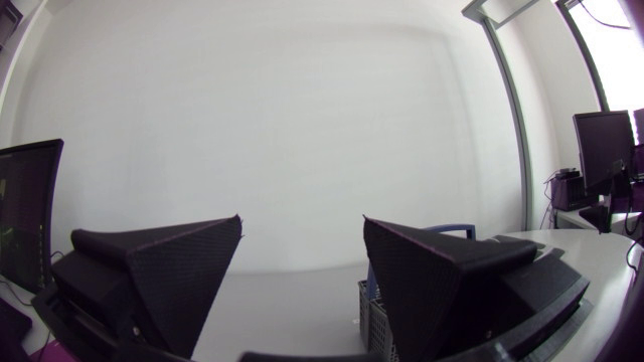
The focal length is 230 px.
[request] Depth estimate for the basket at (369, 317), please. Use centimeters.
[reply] 28.7 cm.
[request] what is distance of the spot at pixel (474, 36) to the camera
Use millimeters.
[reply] 1094 mm.
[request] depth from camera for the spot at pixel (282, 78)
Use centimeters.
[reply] 85.9 cm.
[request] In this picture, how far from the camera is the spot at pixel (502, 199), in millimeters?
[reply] 963 mm.
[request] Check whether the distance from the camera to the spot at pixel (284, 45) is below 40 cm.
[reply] No.
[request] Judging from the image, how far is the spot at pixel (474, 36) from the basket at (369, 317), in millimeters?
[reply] 1719 mm.
